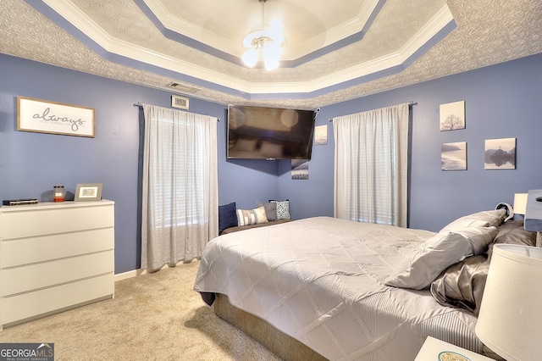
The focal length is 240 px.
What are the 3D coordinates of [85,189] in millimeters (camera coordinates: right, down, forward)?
(-2089, 100, 2730)

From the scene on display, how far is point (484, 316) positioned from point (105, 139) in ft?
11.9

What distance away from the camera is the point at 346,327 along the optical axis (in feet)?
4.19

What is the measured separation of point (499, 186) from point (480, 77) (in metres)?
1.24

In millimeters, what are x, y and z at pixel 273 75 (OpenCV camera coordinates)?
(45, -1596, 3709)

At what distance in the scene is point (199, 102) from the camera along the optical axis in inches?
153

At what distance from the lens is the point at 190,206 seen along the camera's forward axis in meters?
3.68

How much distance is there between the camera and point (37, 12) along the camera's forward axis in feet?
6.05

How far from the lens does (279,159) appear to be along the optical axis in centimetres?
491

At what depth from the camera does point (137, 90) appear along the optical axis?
3.26m

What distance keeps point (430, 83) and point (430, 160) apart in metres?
0.99

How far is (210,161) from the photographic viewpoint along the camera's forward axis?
155 inches

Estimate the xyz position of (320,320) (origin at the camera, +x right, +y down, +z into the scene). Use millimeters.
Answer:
(280, 791, 1372)

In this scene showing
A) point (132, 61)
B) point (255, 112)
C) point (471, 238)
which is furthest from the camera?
point (255, 112)

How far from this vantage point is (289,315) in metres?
1.53

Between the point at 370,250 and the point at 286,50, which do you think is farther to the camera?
the point at 286,50

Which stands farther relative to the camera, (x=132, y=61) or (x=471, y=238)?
(x=132, y=61)

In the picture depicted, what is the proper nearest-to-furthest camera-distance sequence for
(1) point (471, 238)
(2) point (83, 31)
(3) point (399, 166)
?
(1) point (471, 238) < (2) point (83, 31) < (3) point (399, 166)

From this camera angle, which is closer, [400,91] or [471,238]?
[471,238]

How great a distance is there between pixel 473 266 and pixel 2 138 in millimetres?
3921

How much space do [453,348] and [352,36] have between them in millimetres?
2861

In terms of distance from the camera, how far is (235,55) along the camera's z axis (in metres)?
3.18

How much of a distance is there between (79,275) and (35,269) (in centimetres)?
34
